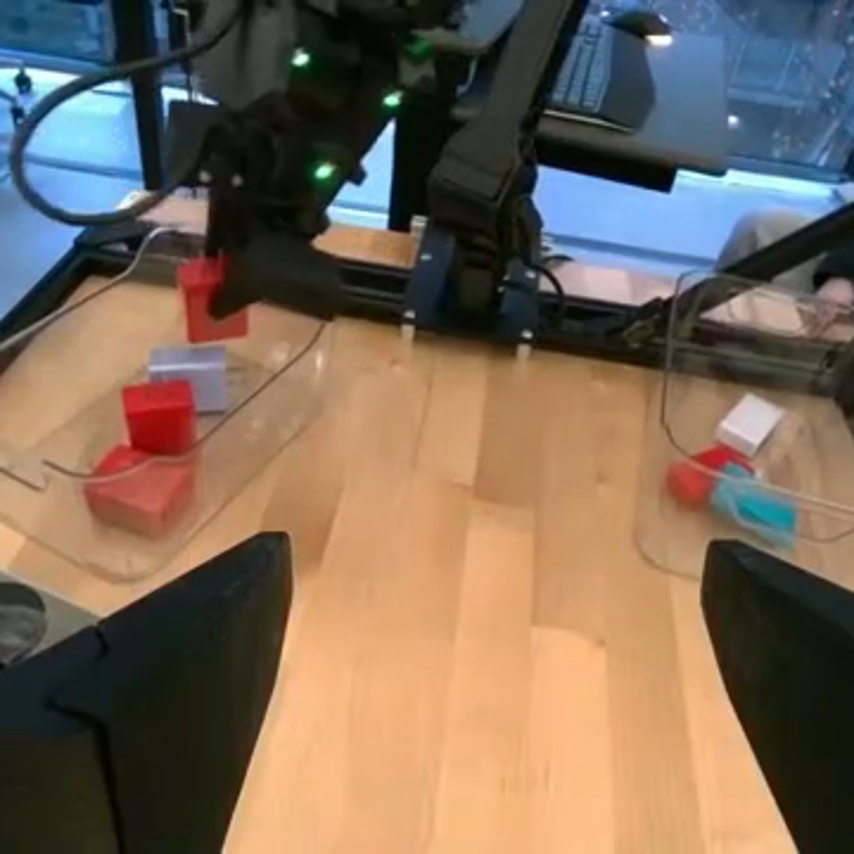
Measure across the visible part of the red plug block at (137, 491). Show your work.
True size ≈ 5.0 cm
Edge pixels: (127, 530), (148, 455)
Size in pixels = sqrt((148 - 127)^2 + (530 - 455)^2) = 78 px
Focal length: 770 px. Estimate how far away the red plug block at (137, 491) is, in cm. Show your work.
Depth = focal length * true size / size in pixels = 770 * 5.0 / 78 = 49.4 cm
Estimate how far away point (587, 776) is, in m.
0.418
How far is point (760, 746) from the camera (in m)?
0.091
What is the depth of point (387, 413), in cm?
62.3
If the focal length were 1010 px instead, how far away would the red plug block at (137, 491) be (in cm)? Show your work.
Depth = focal length * true size / size in pixels = 1010 * 5.0 / 78 = 64.7 cm
